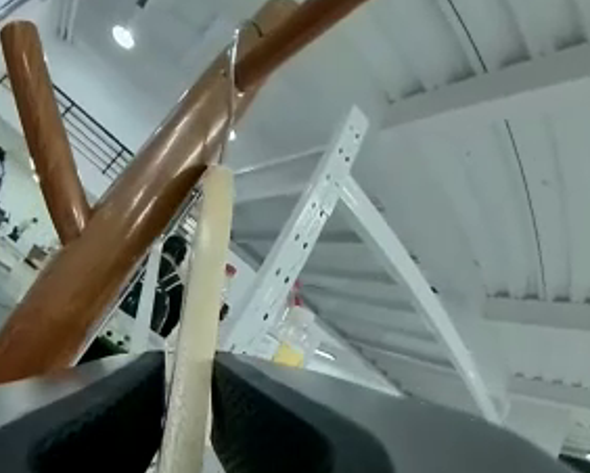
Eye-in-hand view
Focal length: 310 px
- Point 118,116 — depth?
- roughly 5.38 m
- From the camera, how far is point 160,314?
- roughly 1.55 m
- What distance separates point 26,373 from the camera?
- roughly 0.09 m
- What's the straight distance from point 160,314 over to point 348,130?
- roughly 1.41 m
- closer to camera: point 377,128 or point 128,139?
- point 377,128
